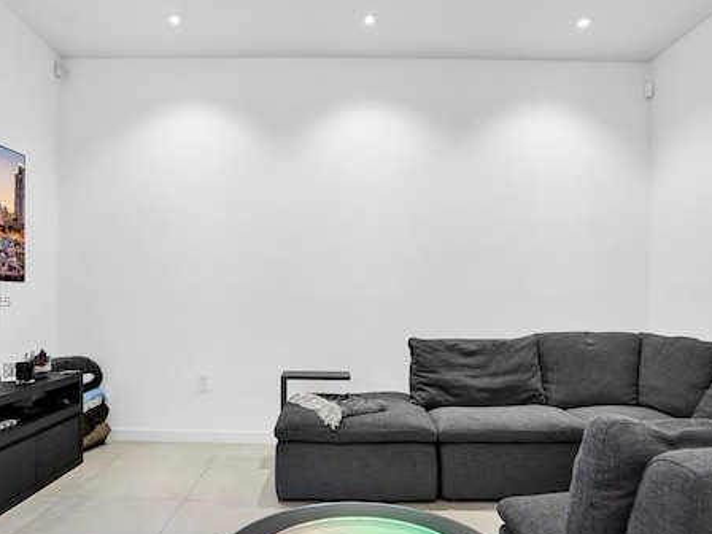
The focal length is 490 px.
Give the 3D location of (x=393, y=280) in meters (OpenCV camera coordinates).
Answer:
(0.29, 0.12, 4.02)

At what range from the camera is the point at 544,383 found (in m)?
3.50

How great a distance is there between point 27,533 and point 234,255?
91.0 inches

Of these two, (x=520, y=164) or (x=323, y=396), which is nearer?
(x=323, y=396)

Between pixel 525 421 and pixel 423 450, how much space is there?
63 cm

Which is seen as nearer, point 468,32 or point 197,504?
point 197,504

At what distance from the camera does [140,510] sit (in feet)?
8.27

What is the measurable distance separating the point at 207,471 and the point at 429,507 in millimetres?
1476

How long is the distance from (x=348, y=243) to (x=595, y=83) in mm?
2379

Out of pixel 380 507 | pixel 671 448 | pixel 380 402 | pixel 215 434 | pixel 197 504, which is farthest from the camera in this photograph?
pixel 215 434

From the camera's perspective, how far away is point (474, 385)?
3348 millimetres

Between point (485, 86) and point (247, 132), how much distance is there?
1962 millimetres

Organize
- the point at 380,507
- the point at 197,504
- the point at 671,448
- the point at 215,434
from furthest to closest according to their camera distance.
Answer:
1. the point at 215,434
2. the point at 197,504
3. the point at 380,507
4. the point at 671,448

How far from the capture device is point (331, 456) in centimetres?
277

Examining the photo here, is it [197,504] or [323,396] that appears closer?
[197,504]

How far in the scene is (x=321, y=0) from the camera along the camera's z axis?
132 inches

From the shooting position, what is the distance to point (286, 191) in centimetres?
400

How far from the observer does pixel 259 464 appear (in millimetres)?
3329

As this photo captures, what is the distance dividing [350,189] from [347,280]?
2.40ft

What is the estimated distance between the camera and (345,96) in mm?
4088

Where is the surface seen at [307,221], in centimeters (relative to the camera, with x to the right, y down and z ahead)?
(-41, -36, 400)

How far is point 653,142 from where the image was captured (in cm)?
425

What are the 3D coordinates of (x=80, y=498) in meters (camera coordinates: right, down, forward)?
(-1.61, 1.35, 2.65)
